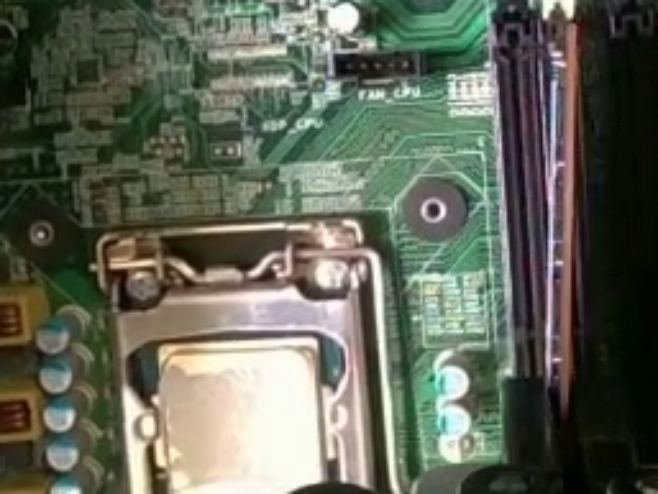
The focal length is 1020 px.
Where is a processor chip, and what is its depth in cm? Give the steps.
Position in the image: (239, 400)
Edges: (161, 432), (324, 421)
Apparent size = sqrt((324 - 161)^2 + (432 - 421)^2) = 163 px
Actual size: about 3.1 cm
Depth = focal length * actual size / apparent size = 1020 * 3.1 / 163 = 19.4 cm
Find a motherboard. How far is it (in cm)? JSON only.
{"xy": [57, 267], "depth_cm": 19.2}
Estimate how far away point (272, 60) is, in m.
0.190
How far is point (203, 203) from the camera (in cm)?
19.1
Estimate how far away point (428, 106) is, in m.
0.189
